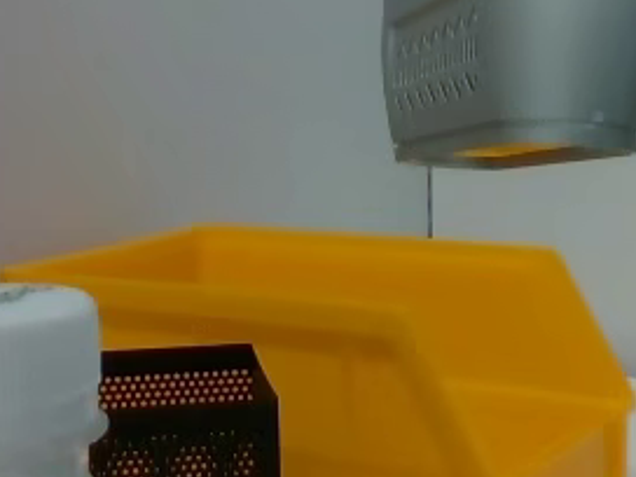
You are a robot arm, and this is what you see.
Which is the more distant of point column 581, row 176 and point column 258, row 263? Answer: Point column 581, row 176
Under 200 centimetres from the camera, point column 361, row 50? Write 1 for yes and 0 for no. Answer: 1
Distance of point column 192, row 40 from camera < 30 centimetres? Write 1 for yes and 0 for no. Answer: 0
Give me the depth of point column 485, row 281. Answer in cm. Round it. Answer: 60 centimetres
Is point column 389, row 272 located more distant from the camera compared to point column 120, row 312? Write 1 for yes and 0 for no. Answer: 1
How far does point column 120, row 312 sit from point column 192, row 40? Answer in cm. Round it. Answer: 21 centimetres
